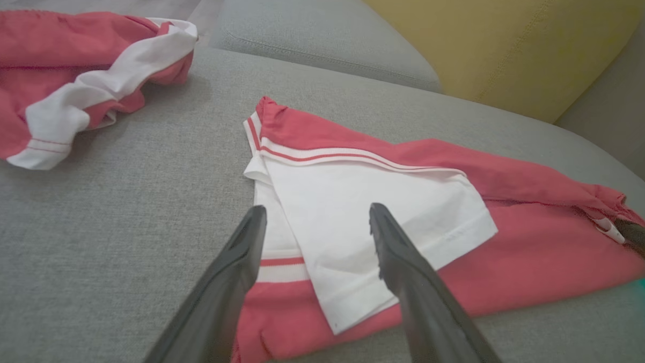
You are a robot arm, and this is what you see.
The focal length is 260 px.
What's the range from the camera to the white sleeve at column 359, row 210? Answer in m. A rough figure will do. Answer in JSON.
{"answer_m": 0.18}

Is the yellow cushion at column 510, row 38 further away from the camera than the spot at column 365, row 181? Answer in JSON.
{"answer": true}

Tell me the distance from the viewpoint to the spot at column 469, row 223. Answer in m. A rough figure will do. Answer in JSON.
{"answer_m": 0.17}

